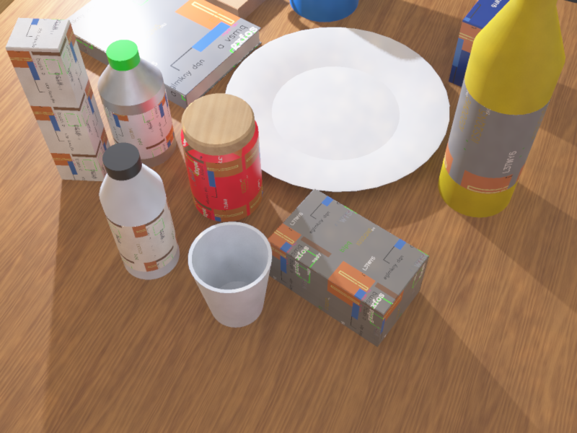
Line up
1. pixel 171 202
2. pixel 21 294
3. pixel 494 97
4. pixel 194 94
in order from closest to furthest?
pixel 494 97 → pixel 21 294 → pixel 171 202 → pixel 194 94

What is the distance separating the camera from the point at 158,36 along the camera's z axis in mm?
865

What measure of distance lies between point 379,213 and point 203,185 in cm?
18.3

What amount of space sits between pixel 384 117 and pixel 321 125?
0.237ft

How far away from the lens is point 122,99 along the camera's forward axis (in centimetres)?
69.9

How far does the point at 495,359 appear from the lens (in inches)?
25.45

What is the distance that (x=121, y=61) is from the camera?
2.223ft

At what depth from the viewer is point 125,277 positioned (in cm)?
70.0

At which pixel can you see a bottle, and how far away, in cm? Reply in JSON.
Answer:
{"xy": [138, 213], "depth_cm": 61.3}

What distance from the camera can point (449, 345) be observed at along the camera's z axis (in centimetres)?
65.5

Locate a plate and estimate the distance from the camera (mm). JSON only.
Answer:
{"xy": [342, 108], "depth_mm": 820}

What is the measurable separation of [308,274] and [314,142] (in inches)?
7.85

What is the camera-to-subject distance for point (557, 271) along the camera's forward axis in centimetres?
69.8

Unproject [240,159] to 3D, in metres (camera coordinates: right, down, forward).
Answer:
(-0.044, -0.052, 0.659)

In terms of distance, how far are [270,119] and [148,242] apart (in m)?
0.234

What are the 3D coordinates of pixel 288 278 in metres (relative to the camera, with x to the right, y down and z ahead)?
(0.000, 0.058, 0.675)

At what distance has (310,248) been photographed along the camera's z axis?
64.2cm

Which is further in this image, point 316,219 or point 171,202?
point 171,202

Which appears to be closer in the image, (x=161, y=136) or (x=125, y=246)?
(x=125, y=246)
